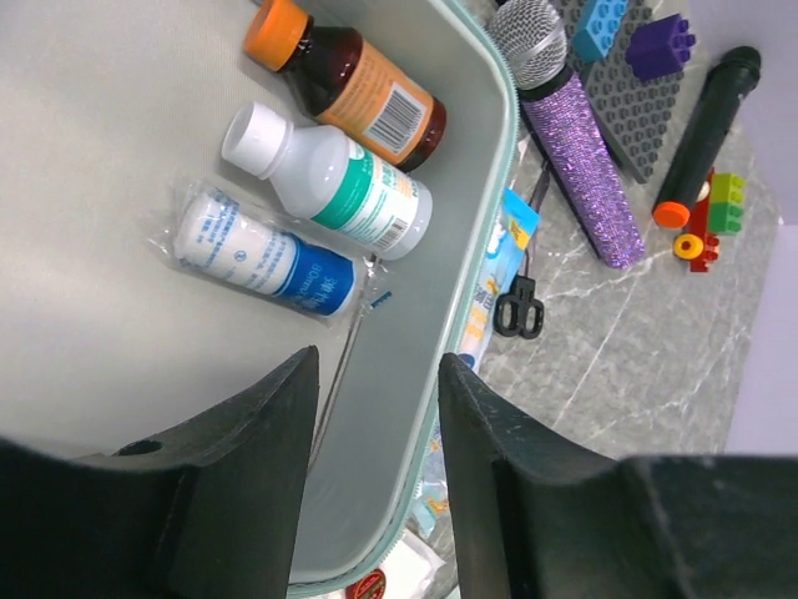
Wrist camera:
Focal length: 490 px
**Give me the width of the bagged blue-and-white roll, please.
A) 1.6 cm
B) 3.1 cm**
B) 3.1 cm

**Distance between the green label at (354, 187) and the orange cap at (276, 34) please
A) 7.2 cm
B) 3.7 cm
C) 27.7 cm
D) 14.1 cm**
A) 7.2 cm

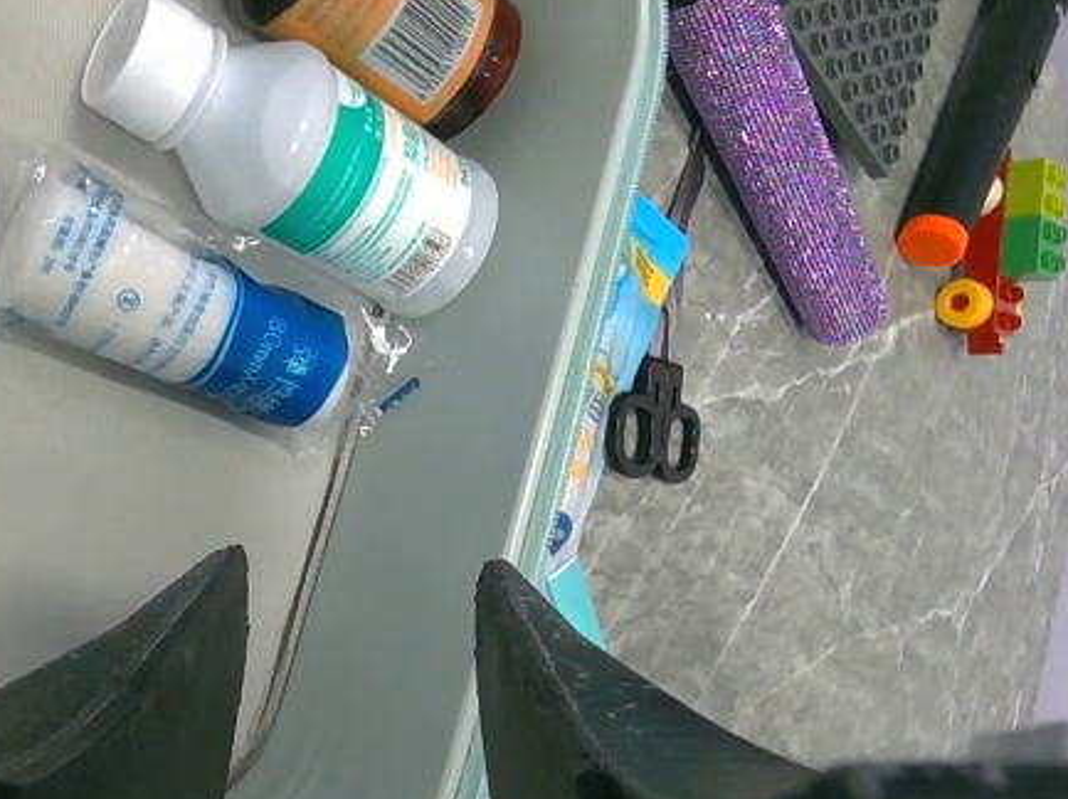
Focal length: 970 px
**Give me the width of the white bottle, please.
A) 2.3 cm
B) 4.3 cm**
B) 4.3 cm

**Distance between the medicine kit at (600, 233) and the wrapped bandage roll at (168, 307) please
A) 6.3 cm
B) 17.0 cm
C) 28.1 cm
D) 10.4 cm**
D) 10.4 cm

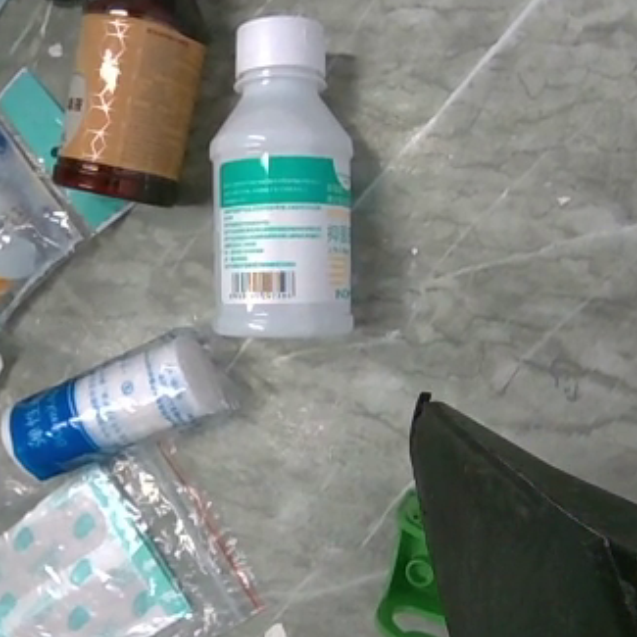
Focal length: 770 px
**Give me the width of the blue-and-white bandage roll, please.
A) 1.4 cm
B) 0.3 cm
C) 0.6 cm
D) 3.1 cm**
D) 3.1 cm

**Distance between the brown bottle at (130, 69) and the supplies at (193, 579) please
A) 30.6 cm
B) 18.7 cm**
B) 18.7 cm

